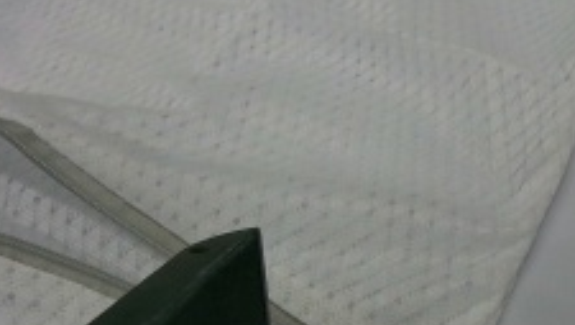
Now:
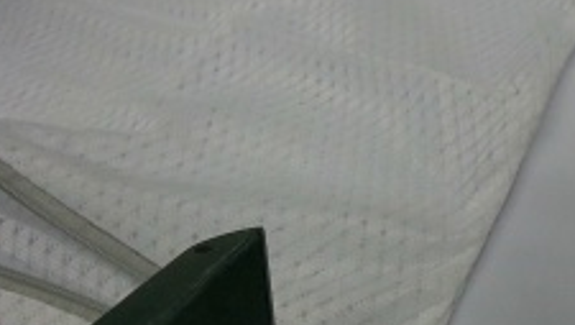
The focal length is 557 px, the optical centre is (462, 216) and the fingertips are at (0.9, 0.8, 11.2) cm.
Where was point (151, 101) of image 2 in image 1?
[186, 78]
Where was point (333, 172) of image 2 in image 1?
[376, 157]
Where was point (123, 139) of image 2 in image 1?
[160, 117]
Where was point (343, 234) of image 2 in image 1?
[390, 222]
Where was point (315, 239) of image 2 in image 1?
[360, 227]
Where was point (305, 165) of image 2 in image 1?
[346, 149]
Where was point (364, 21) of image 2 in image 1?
[405, 0]
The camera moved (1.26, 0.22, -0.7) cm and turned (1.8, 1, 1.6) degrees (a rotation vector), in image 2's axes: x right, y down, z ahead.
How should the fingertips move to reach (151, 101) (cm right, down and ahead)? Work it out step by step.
In image 1: (186, 78)
Lens distortion: small, but there's too little parallax to triangulate reliably
Depth by eye ≈ 21.6 cm
Right of the camera = (x − centre x) × depth ÷ focal length = (151 − 462) × 21.6 ÷ 557 = -12.1 cm
Down from the camera = (y − centre y) × depth ÷ focal length = (101 − 216) × 21.6 ÷ 557 = -4.5 cm
From the fingertips = (right, down, depth) − fingertips = (-12.1, -4.5, 21.6) − (0.9, 0.8, 11.2) = (-13.0, -5.3, 10.4) cm
Would closing now pinch that exact spot? no
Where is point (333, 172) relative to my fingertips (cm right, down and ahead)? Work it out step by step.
In image 1: (376, 157)
Lens distortion: small
Without the rotation = (376, 157) rotated by (-1.8, -1, -1.6) degrees = (365, 177)
Shift in x = 365 − 333 = 32 px
Pixels from centre = 365 − 462 = -97 px
Depth = (focal length × move right − pixels from centre × move ahead) ÷ shift = (557 × 1.26 − (-97) × (-0.7)) ÷ 32 = (701.82 − 67.9) ÷ 32 = 633.92 ÷ 32 = 19.8 cm
Right of the camera = (x − centre x) × depth ÷ focal length = (333 − 462) × 19.8 ÷ 557 = -4.6 cm
Down from the camera = (y − centre y) × depth ÷ focal length = (172 − 216) × 19.8 ÷ 557 = -1.6 cm
From the fingertips = (right, down, depth) − fingertips = (-4.6, -1.6, 19.8) − (0.9, 0.8, 11.2) = (-5.5, -2.4, 8.6) cm
Would closing now pinch that exact spot? no
